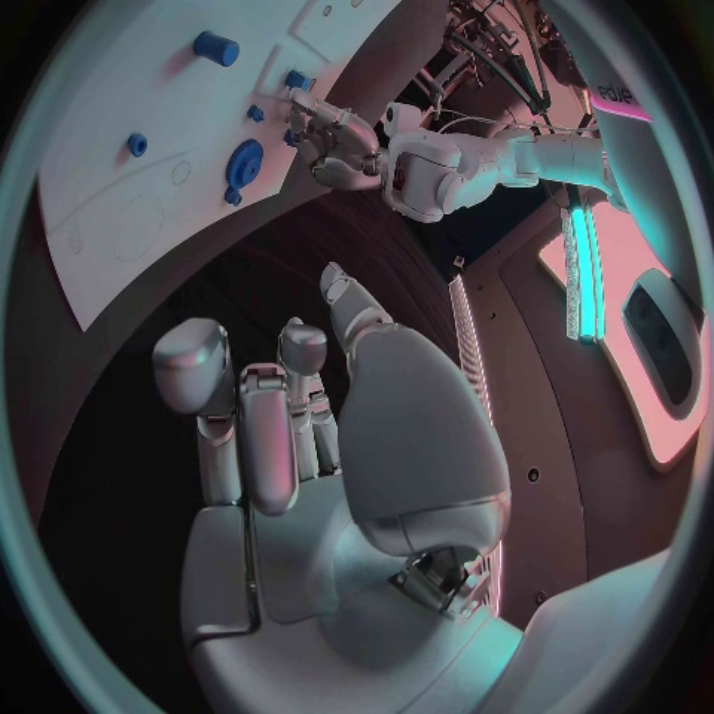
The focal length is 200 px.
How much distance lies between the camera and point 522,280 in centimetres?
165.9

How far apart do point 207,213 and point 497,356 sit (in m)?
2.114

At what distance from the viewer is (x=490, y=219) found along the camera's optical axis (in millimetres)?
2111

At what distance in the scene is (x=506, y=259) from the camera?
1.966m

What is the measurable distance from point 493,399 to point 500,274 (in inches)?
52.72

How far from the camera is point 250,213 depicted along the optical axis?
33.7 cm

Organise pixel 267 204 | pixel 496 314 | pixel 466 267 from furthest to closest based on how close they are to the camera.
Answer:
1. pixel 466 267
2. pixel 496 314
3. pixel 267 204

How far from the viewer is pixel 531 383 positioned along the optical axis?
4.004 feet

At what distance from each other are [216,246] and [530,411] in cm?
187.6

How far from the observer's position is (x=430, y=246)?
2.779 m

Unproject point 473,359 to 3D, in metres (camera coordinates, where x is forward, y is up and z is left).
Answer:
(1.827, -0.015, -1.246)

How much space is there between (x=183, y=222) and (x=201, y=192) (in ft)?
0.122

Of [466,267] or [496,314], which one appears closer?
[496,314]

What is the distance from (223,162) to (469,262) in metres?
3.302

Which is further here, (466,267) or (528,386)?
(466,267)

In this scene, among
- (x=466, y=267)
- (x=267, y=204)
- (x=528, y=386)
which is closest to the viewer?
(x=267, y=204)

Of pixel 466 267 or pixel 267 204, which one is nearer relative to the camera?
pixel 267 204

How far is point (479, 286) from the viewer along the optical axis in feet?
7.182

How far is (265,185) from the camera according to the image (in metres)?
0.300

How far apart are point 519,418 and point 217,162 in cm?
186.5

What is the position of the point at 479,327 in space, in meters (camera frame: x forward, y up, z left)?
(1.933, 0.258, -1.406)

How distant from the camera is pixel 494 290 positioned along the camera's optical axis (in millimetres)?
1954

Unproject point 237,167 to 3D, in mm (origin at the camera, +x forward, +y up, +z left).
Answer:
(188, 195, 146)
